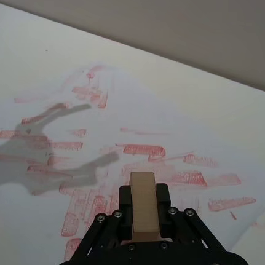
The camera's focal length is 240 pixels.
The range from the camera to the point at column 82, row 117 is 278 millimetres.
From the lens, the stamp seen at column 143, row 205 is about 154 millimetres away.
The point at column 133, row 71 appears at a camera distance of 345 millimetres.
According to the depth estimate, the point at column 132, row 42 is 405 millimetres from the camera.
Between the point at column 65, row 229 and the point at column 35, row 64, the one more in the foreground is the point at column 65, row 229.
